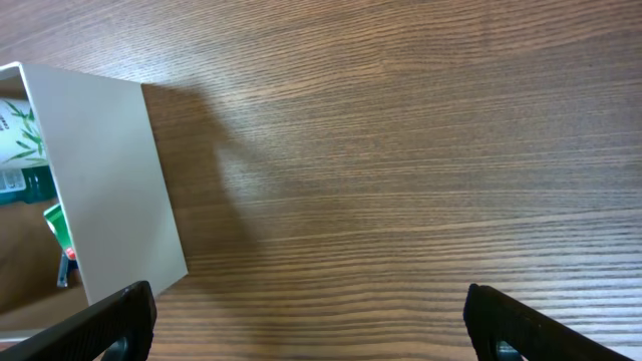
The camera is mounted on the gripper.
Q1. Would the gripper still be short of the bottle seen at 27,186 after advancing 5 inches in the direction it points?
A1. yes

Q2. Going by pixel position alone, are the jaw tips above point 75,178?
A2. No.

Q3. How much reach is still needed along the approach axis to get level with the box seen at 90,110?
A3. Close to 16.6 centimetres.

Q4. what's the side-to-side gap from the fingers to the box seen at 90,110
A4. Roughly 17.0 centimetres left for the box seen at 90,110.

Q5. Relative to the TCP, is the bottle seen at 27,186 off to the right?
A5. no

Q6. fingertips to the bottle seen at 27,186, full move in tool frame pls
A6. In gripper coordinates, the offset from the fingertips to the bottle seen at 27,186 is 26.3 centimetres left, 5.5 centimetres down and 18.8 centimetres forward.

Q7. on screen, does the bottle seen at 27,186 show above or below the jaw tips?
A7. The bottle seen at 27,186 appears above the jaw tips in the image.

